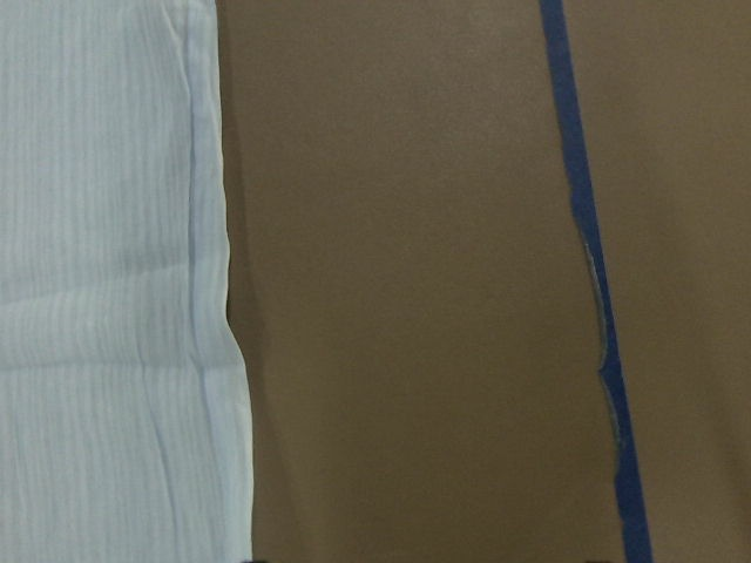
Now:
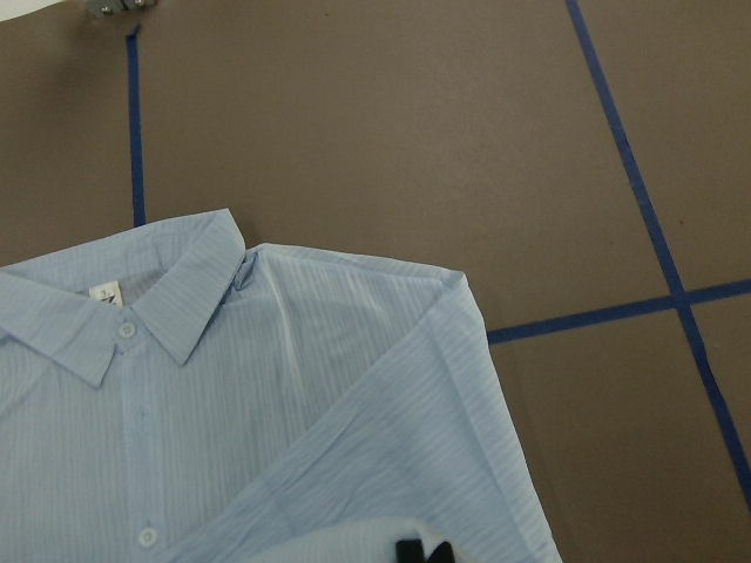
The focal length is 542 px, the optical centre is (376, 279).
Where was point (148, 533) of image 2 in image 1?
out of view
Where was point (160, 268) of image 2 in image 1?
out of view
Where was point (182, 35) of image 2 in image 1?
out of view
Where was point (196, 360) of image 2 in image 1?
out of view
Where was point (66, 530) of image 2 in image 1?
out of view
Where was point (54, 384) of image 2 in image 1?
out of view
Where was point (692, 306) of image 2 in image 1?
out of view
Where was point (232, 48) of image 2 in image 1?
out of view
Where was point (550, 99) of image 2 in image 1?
out of view
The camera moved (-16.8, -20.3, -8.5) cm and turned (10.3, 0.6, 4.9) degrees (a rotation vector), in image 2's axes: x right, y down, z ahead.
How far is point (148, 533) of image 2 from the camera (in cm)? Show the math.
Match in image 1: out of view, so can't triangulate
Depth ≈ 35.3 cm
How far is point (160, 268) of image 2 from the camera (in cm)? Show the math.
Match in image 1: out of view, so can't triangulate
Depth ≈ 42.4 cm
